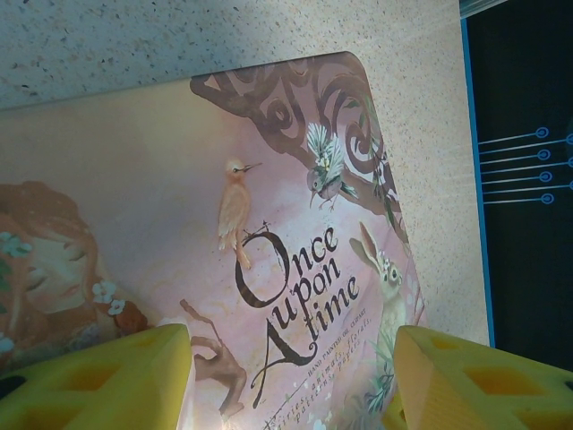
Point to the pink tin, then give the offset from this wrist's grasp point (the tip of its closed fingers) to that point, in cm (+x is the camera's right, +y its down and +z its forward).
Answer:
[295, 224], offset (0.3, -3.0, 4.8)

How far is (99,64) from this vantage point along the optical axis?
170mm

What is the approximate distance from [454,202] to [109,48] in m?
0.482

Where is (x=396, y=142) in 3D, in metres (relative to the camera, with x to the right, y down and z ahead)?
(0.123, -0.080, 0.390)

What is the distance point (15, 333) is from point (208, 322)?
0.049 meters

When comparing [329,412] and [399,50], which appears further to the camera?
[399,50]

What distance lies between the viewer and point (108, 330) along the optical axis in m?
0.088

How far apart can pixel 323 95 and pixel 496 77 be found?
23.98 inches

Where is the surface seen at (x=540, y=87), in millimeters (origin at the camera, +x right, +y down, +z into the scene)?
(421, -211, 571)

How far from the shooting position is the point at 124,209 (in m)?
0.092

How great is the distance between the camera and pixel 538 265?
59.5 centimetres

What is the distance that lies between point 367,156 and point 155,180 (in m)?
0.117

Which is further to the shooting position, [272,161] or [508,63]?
[508,63]

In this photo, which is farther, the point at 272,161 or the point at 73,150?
the point at 272,161

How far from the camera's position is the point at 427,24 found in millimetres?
475

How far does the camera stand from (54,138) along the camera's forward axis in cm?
8.1

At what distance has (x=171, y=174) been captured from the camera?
102 millimetres

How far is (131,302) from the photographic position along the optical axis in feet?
0.303
